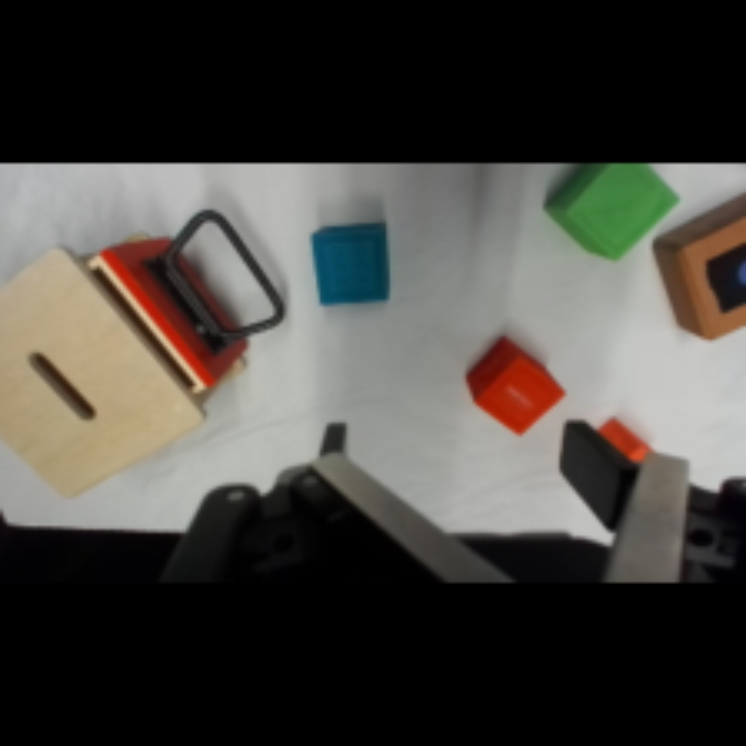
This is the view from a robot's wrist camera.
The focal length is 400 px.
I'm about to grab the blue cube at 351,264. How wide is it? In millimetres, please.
54 mm.
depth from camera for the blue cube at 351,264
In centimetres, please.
31.1 cm.
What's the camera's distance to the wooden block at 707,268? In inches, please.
12.1 in.
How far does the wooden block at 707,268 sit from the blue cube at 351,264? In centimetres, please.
27.1 cm.
